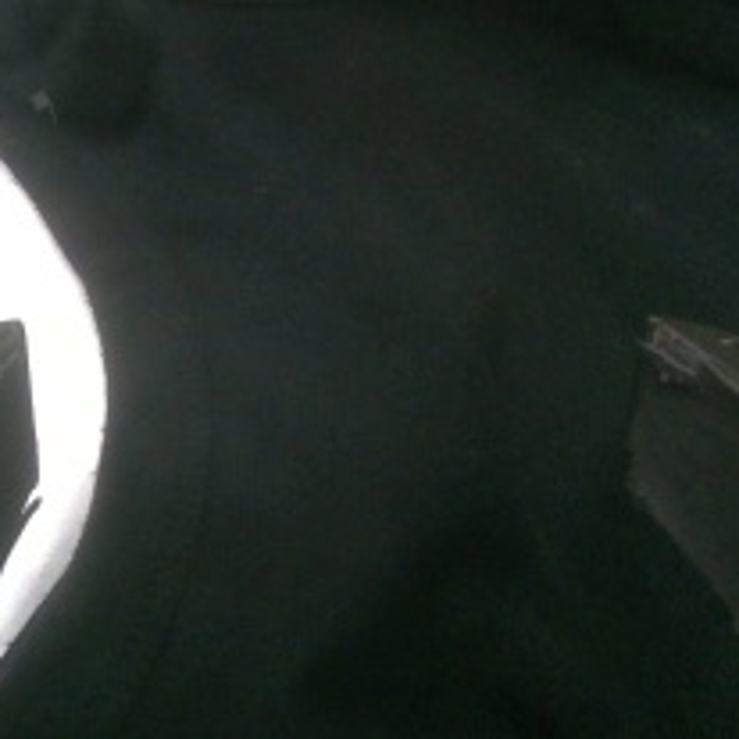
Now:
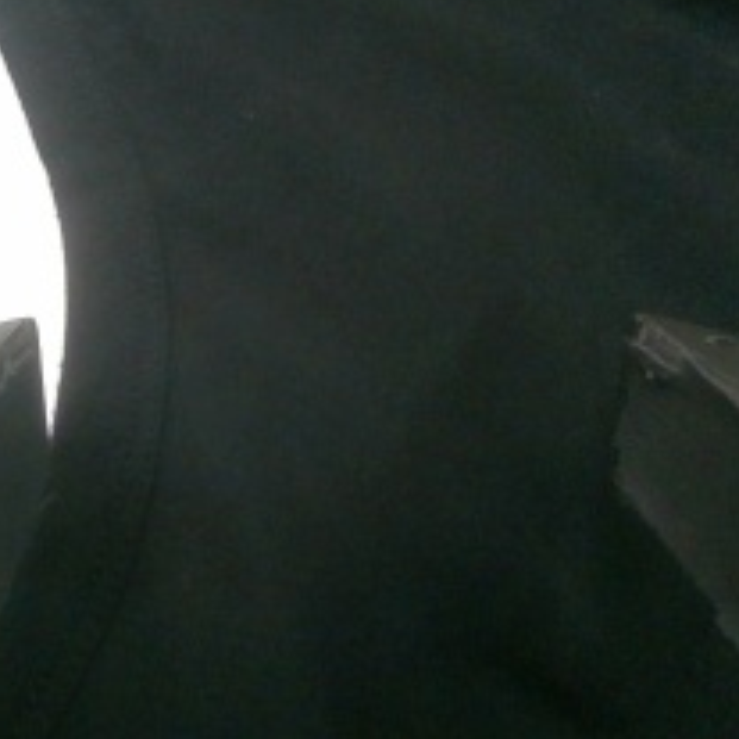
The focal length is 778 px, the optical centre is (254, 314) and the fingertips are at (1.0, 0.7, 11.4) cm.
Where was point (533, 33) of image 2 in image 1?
[517, 105]
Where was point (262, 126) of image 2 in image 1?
[273, 199]
